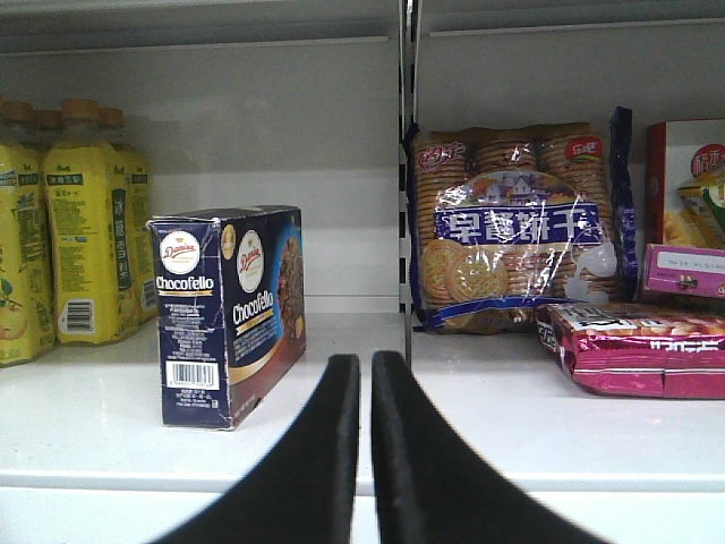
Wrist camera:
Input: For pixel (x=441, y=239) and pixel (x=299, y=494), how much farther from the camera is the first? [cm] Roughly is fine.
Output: The extra depth of pixel (x=441, y=239) over pixel (x=299, y=494) is 43 cm.
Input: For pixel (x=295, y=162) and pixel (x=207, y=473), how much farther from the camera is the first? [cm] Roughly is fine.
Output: The extra depth of pixel (x=295, y=162) over pixel (x=207, y=473) is 31 cm.
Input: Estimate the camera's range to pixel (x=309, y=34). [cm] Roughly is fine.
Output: The distance between the lens and pixel (x=309, y=34) is 55 cm.
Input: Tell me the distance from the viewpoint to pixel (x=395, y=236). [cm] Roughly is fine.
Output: Pixel (x=395, y=236) sits 59 cm from the camera.
